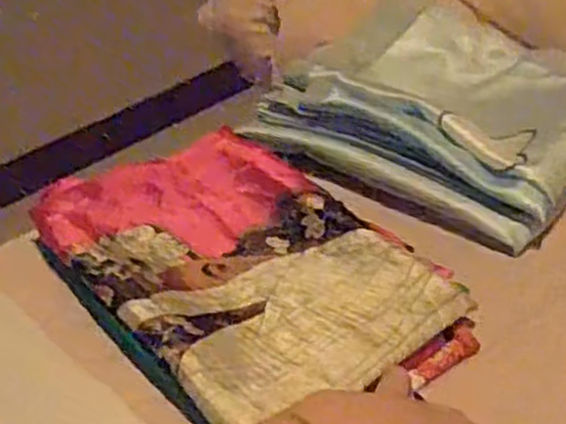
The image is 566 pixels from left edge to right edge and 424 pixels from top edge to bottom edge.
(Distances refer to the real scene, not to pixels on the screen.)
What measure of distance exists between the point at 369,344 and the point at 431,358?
0.146 feet

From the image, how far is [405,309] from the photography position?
54.0cm

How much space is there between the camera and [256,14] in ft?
3.198

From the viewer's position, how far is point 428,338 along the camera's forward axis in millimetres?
525

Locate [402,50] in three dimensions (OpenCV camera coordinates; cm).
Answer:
(12.5, -16.9, 83.6)

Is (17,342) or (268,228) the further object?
(268,228)

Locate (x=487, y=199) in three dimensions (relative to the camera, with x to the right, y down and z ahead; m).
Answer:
(0.166, -0.010, 0.637)

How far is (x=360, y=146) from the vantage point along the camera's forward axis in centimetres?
69.0

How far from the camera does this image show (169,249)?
2.050 ft

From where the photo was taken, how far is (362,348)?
517 mm

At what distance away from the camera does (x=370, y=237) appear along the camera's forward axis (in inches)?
23.69

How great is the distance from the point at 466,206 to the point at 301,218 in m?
0.135

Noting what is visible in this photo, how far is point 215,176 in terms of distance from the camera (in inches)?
26.51

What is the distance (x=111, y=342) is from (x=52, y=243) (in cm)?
10.3

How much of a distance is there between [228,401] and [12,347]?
5.79 inches

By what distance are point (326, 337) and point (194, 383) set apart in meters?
0.094

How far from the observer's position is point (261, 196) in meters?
0.657

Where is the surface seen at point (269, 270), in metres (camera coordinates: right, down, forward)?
(-0.011, 0.046, 0.606)

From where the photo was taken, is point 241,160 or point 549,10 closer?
point 241,160

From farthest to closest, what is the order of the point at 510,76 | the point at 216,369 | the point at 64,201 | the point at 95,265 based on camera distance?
the point at 510,76, the point at 64,201, the point at 95,265, the point at 216,369

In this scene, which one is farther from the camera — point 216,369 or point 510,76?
point 510,76

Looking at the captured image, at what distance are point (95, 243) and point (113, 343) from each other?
8.9cm

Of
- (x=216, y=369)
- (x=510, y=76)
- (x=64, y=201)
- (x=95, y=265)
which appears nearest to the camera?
(x=216, y=369)
